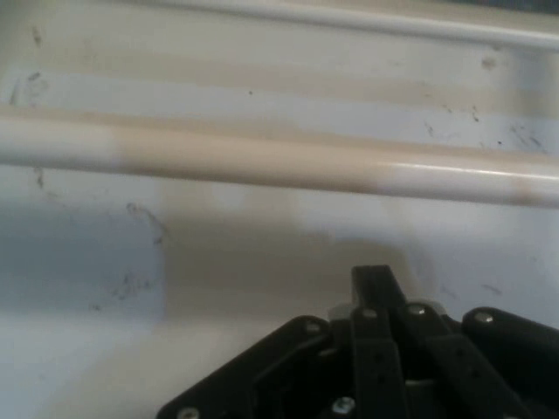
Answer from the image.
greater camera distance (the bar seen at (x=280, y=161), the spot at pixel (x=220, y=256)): The spot at pixel (x=220, y=256).
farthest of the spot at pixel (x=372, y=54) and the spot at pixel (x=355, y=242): The spot at pixel (x=372, y=54).
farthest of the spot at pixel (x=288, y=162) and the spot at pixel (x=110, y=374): The spot at pixel (x=110, y=374).
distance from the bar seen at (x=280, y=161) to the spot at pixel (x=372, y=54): 24.5 centimetres.
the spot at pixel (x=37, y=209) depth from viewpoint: 27.1 centimetres.
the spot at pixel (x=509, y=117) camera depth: 34.2 centimetres.
